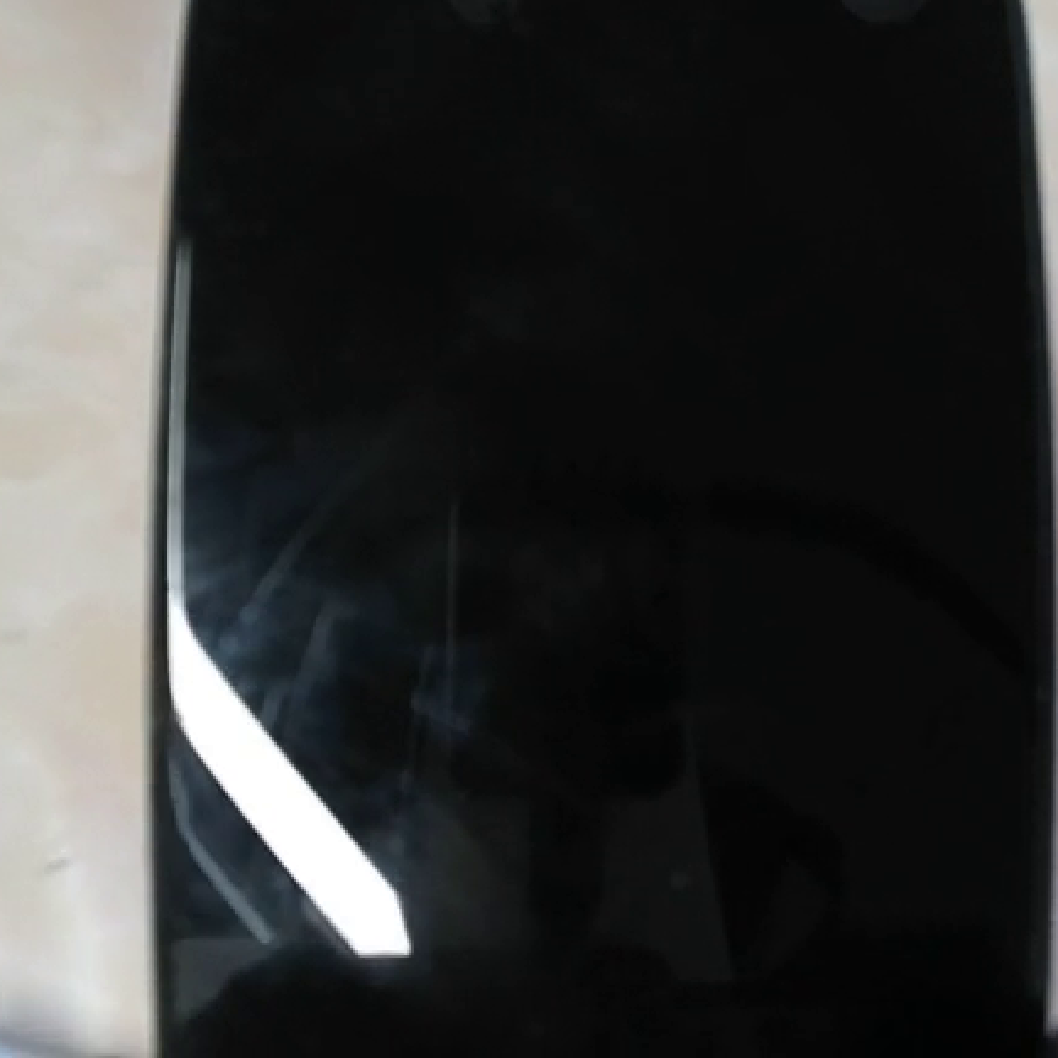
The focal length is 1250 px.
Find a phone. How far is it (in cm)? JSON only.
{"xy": [603, 566], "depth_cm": 8.9}
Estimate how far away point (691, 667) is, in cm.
8.9
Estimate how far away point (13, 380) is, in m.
0.20
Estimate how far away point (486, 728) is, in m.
0.09
